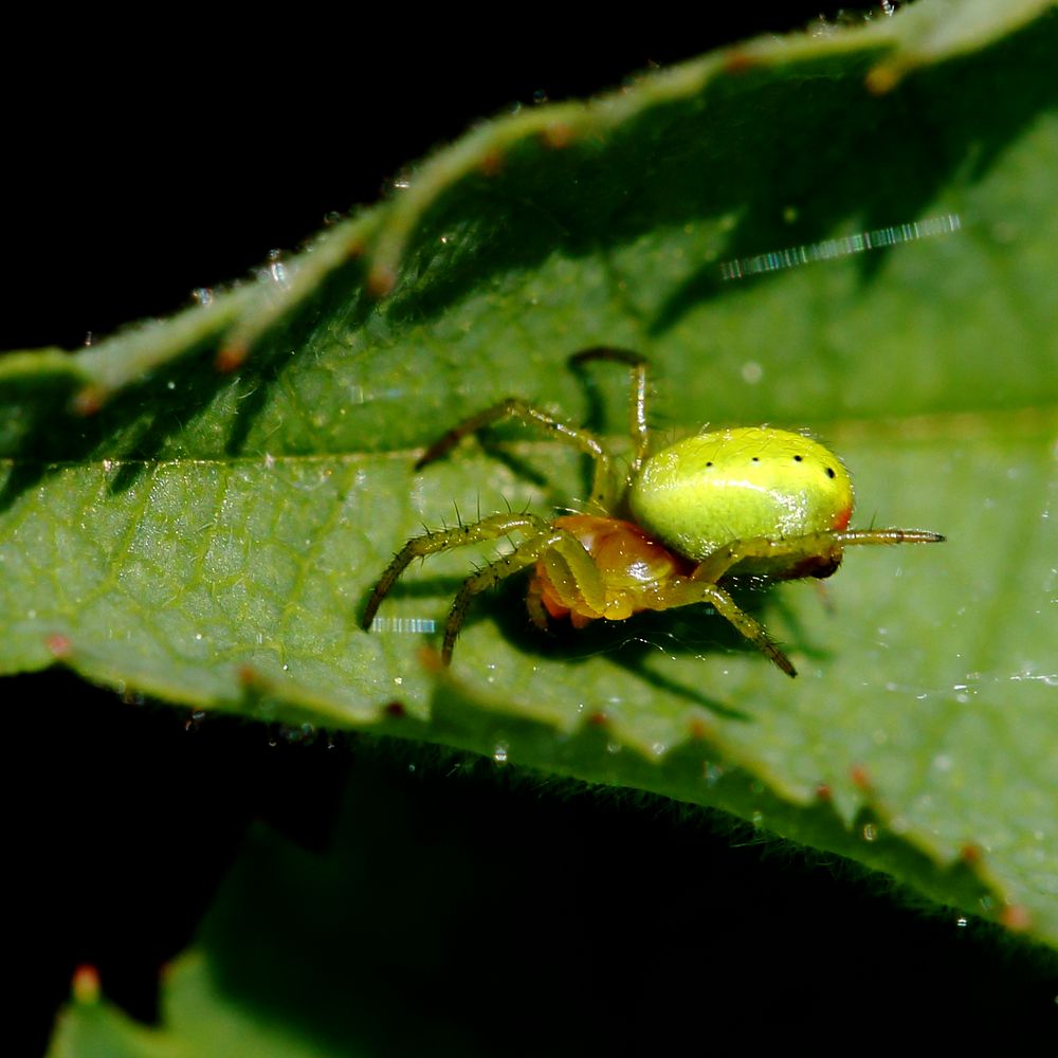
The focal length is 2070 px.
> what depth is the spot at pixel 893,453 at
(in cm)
4.2
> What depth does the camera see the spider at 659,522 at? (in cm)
4.3
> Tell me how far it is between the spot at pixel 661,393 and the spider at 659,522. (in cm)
0.3
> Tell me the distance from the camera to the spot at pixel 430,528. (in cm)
4.0
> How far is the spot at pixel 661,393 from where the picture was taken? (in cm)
4.2
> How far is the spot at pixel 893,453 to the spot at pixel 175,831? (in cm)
1.7
